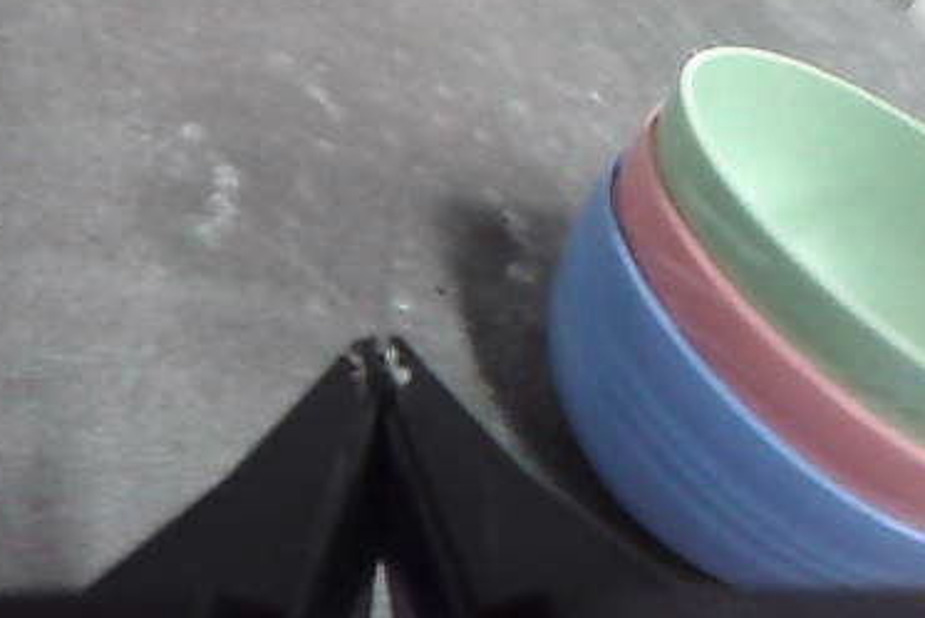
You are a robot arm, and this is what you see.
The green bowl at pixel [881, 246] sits thirty-one centimetres from the gripper's fingertips.
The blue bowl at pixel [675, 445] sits eighteen centimetres from the gripper's fingertips.
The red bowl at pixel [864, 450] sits eighteen centimetres from the gripper's fingertips.
